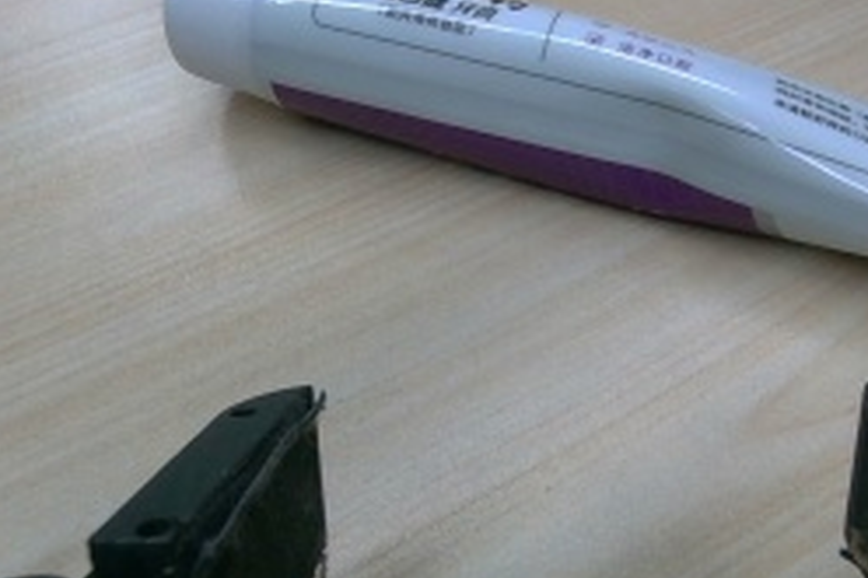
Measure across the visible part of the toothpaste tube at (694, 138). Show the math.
Actual size ≈ 3.1 cm
Edges: (673, 214), (718, 56)
Size in pixels = √((718 − 673)² + (214 − 56)²) = 164 px
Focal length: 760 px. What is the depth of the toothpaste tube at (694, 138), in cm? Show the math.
Depth = focal length × actual size / size in pixels = 760 × 3.1 / 164 = 14.4 cm
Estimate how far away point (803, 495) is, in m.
0.132
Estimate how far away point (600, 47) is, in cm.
14.2
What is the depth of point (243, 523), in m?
0.070
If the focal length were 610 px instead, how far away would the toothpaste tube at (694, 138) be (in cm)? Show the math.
Depth = focal length × actual size / size in pixels = 610 × 3.1 / 164 = 11.5 cm
